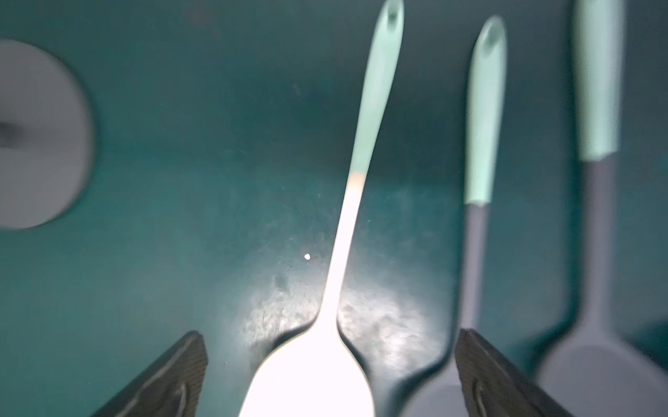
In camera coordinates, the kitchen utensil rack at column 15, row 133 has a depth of 209 mm.
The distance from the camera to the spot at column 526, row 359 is 201 mm.
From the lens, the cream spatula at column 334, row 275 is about 205 mm away.
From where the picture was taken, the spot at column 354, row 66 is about 190 mm away.
